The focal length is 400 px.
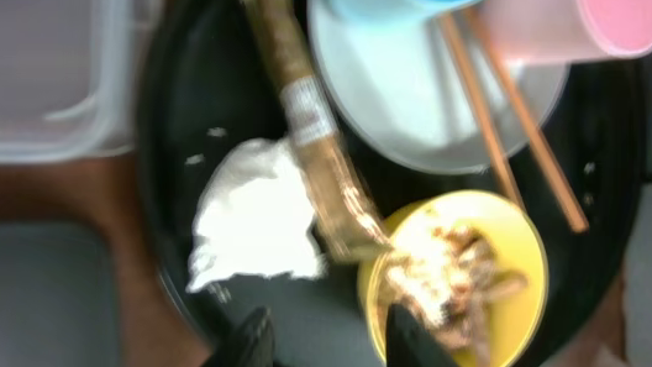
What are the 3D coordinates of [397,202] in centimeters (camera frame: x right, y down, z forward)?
(4.8, 1.2, 26.9)

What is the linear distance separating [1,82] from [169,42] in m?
0.084

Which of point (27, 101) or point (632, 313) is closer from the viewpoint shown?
point (27, 101)

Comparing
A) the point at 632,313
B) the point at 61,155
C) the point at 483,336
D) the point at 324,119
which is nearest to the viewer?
the point at 61,155

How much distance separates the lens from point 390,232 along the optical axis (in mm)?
225

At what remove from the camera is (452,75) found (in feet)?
0.886

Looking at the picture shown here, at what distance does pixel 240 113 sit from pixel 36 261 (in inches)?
5.23

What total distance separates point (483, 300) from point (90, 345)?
0.783 feet

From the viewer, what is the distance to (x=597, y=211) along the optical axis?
0.320 m

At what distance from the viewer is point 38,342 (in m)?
0.214

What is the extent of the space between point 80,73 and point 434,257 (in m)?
0.232

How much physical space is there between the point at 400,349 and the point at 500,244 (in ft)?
0.728

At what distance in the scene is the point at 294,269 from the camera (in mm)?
235

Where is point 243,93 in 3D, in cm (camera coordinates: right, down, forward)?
(-4.8, -5.3, 23.6)

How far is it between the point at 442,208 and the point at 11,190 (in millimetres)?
248

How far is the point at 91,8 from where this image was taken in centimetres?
21.0

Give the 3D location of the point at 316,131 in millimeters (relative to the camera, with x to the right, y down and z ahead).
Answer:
(-5, -26, 204)

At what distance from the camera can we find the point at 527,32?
0.231 meters

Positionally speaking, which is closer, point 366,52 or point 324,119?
point 324,119

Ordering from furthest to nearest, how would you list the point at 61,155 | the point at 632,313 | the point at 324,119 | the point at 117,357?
the point at 632,313 → the point at 117,357 → the point at 324,119 → the point at 61,155

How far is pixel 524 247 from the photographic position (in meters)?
0.256

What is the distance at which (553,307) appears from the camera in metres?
0.312

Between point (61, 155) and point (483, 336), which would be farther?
point (483, 336)
